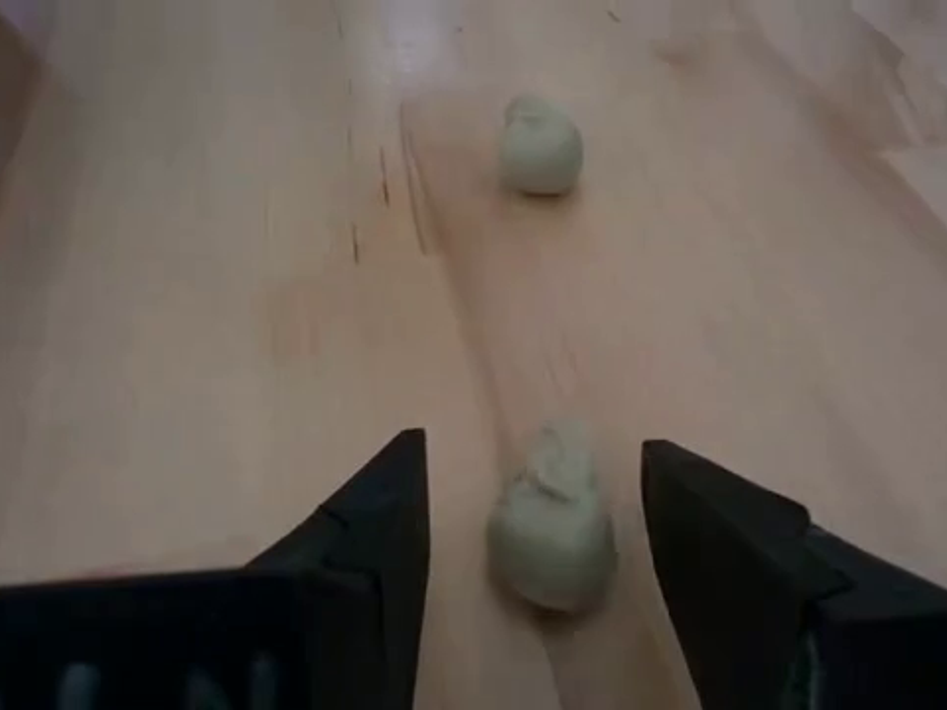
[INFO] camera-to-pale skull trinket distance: 4 inches
